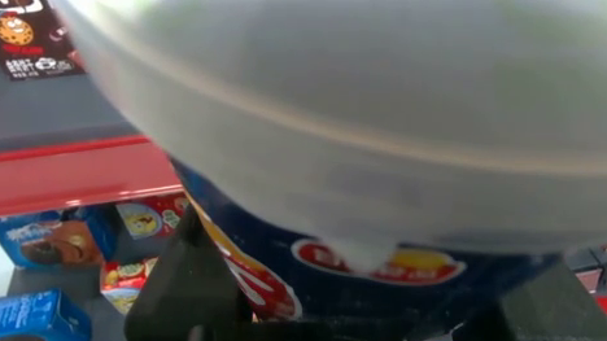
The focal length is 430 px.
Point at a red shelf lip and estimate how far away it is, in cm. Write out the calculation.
Pixel: (22, 184)
Edges: (28, 149), (36, 210)
Size in the image = √((36 − 28)² + (210 − 149)²) = 62 px
Real size ≈ 3.8 cm
Depth = focal length × real size ÷ size in the image = 430 × 3.8 ÷ 62 = 26.4 cm
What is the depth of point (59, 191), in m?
0.259
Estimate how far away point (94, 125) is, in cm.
26.3
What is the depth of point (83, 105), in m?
0.273
